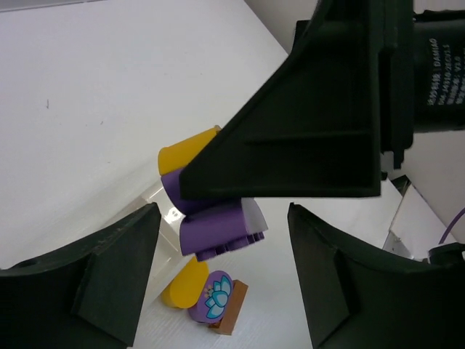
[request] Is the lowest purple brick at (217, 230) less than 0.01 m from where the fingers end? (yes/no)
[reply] No
